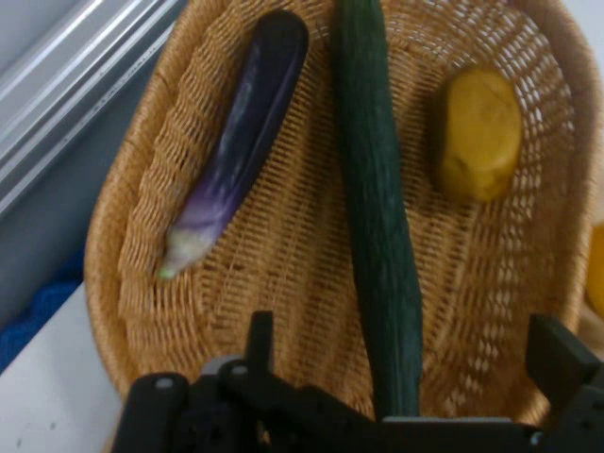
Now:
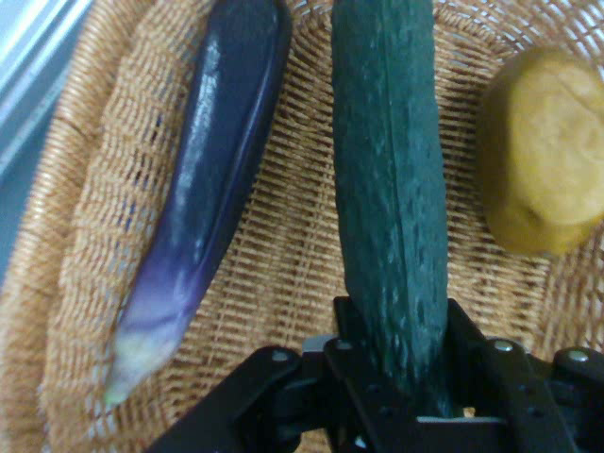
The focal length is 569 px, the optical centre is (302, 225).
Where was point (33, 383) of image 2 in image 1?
[116, 249]
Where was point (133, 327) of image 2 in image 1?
[184, 226]
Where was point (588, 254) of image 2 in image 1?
[504, 209]
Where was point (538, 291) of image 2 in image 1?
[469, 233]
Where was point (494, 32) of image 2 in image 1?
[446, 60]
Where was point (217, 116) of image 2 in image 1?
[254, 91]
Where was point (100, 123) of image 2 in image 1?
[177, 85]
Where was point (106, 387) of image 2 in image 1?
[158, 269]
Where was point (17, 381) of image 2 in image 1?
[108, 241]
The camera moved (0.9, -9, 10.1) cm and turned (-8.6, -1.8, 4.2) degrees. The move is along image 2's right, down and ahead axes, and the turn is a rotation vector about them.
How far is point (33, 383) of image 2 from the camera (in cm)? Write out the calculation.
In image 1: (116, 249)
Lens distortion: small
Corrected for the turn = (116, 249) rotated by (8.6, 1.8, -4.2) degrees = (134, 176)
Disparity in y = 176 − 383 = -207 px
Pixels from centre = 176 − 225 = -49 px
Depth = (focal length × move down − pixels from centre × move ahead) / disparity = (569 × (-9) − (-49) × 10.1) / (-207) = (-5121 − (-494.9)) / (-207) = -4626.1 / (-207) = 22.3 cm
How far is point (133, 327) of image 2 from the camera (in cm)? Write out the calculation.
In image 1: (184, 226)
Lens distortion: small
Corrected for the turn = (184, 226) rotated by (8.6, 1.8, -4.2) degrees = (199, 148)
Disparity in y = 148 − 327 = -179 px
Pixels from centre = 148 − 225 = -77 px
Depth = (focal length × move down − pixels from centre × move ahead) / disparity = (569 × (-9) − (-77) × 10.1) / (-179) = (-5121 − (-777.7)) / (-179) = -4343.3 / (-179) = 24.3 cm
